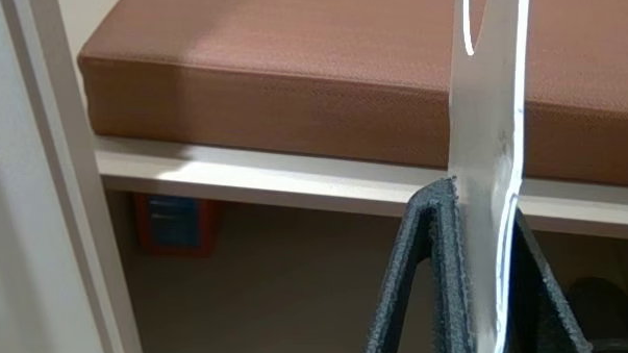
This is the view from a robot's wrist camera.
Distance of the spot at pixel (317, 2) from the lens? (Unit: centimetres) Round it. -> 73 cm
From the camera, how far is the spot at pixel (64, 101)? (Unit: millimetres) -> 519 mm
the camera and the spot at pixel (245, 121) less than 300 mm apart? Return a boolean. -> false
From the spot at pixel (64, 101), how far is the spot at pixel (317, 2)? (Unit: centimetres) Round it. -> 31 cm
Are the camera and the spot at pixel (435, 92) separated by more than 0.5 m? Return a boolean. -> true
